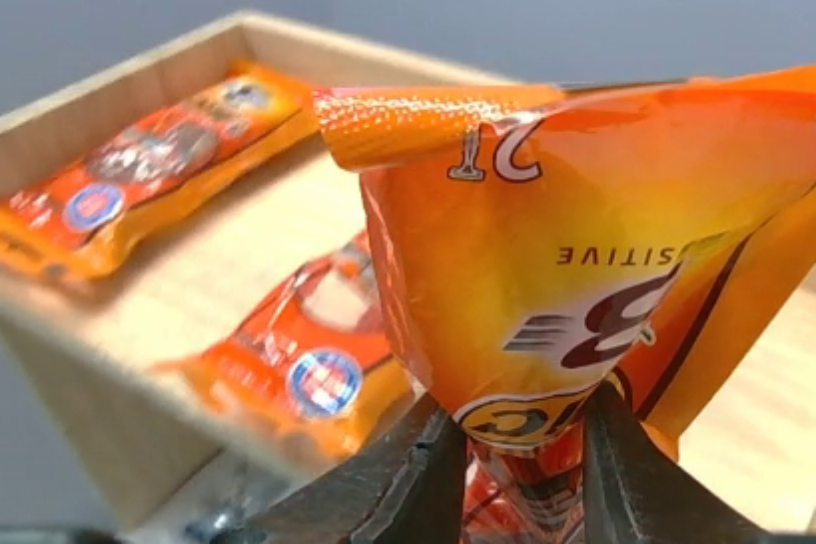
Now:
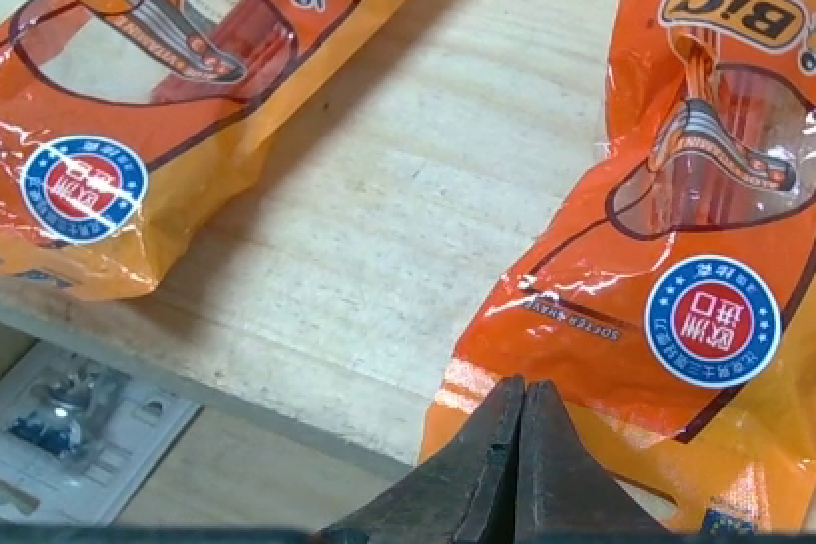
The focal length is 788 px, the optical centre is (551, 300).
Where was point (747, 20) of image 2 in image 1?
hidden
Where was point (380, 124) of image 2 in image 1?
hidden
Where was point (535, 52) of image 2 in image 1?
hidden
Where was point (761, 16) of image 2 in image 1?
hidden
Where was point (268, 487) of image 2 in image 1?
out of view
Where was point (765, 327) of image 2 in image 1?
hidden
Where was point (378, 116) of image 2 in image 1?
hidden
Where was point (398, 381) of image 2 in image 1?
hidden
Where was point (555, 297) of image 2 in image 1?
hidden
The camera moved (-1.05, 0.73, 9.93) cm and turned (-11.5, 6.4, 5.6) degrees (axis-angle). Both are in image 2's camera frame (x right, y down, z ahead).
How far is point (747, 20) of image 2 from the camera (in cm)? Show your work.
Same point in image 1: hidden, so can't triangulate
Depth: about 16.7 cm
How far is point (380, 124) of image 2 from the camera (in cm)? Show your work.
Same point in image 1: hidden, so can't triangulate
Depth: about 20.9 cm
